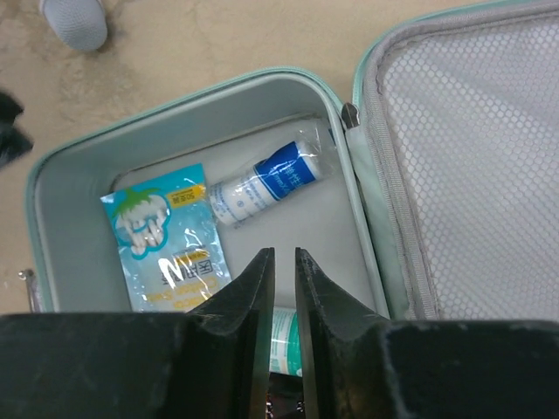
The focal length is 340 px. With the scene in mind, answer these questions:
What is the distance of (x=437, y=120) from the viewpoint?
0.561 ft

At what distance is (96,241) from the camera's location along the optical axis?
0.278 m

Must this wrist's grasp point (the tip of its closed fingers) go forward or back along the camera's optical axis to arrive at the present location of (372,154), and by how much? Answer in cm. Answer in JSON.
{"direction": "forward", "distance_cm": 2.3}

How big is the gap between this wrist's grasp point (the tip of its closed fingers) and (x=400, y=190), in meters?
0.066

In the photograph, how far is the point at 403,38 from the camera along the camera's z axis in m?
0.177

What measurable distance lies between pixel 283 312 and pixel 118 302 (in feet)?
0.465

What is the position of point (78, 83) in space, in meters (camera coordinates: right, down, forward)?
(-0.203, -0.129, 0.332)

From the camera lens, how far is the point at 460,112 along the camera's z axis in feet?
0.563

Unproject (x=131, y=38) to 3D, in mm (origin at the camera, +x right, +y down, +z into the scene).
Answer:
(-144, -164, 316)

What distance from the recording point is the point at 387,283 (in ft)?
0.587

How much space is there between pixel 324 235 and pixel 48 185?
0.665 ft

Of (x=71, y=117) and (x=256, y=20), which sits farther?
(x=71, y=117)

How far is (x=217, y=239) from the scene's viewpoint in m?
0.274

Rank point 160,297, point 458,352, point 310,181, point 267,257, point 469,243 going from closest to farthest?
point 458,352 → point 267,257 → point 469,243 → point 310,181 → point 160,297

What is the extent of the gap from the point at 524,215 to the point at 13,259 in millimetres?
443

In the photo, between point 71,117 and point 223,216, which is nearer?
point 223,216

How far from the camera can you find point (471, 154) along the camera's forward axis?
169 mm

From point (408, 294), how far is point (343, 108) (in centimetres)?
10.1

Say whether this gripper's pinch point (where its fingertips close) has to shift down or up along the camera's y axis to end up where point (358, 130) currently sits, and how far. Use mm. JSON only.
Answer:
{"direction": "up", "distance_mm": 61}

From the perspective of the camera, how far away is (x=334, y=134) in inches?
7.33

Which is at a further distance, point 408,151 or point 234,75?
point 234,75

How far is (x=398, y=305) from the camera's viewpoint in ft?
0.577

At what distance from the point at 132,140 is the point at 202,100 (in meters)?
0.068

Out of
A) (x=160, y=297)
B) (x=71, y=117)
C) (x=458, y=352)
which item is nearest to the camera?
(x=458, y=352)

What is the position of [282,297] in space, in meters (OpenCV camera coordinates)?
(-0.003, 0.065, 0.273)

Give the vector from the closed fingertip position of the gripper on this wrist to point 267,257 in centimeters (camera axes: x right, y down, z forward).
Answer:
(-0.6, -0.2, -2.2)

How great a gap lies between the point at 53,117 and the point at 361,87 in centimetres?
31.9
